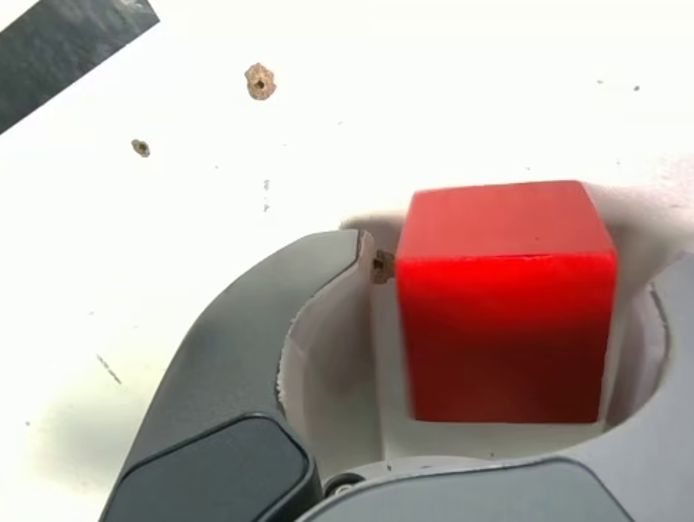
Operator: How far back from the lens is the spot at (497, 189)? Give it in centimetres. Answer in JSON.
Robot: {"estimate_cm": 13.0}
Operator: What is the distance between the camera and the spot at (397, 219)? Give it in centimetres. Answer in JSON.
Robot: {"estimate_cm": 14.3}
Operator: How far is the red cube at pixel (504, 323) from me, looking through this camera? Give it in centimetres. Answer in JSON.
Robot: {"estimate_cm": 10.4}
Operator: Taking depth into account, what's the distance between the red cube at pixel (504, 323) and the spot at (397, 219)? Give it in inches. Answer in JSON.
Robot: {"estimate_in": 1.9}
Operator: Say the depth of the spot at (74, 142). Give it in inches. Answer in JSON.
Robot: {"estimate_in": 6.1}
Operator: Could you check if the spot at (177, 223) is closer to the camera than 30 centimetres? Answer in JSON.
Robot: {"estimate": true}
